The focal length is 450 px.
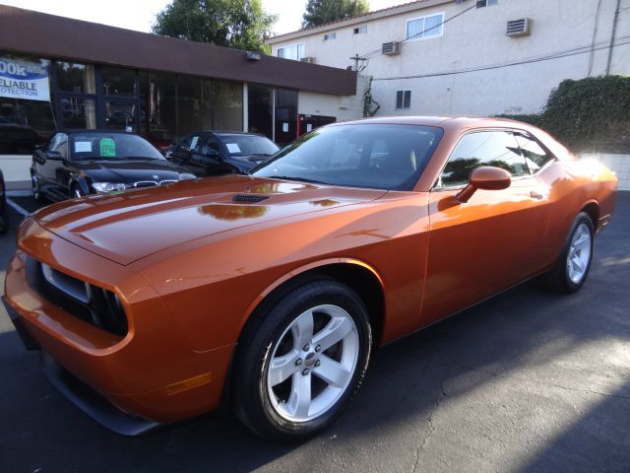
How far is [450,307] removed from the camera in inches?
109

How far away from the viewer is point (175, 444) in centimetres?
210

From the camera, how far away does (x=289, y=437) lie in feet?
6.68

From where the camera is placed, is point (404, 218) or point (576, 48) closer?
point (404, 218)

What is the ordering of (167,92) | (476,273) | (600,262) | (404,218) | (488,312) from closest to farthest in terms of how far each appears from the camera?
1. (404,218)
2. (476,273)
3. (488,312)
4. (600,262)
5. (167,92)

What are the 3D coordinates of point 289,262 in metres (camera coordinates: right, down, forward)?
(-0.11, 0.11, 1.88)

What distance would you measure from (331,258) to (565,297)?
3.07 m

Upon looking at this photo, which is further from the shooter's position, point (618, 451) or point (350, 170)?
point (350, 170)

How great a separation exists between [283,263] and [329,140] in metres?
1.72

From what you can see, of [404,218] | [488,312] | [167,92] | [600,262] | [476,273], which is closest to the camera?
[404,218]

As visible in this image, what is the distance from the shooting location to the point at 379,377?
2.69 m

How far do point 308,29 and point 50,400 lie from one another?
24887mm

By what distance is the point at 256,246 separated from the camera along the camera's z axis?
6.00ft

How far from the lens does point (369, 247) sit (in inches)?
85.6

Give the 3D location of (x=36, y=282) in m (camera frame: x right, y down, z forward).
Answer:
(-1.33, 0.22, 2.13)

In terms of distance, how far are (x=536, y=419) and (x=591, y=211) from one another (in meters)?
2.66

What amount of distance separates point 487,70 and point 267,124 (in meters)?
9.01

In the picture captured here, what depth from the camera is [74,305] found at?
6.29ft

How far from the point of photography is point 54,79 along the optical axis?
11656mm

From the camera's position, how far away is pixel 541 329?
3416 mm

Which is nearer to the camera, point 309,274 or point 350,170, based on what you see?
point 309,274

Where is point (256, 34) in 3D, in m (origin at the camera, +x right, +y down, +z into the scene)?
(-3.18, -10.92, 24.20)

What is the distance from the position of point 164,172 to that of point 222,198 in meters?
4.47
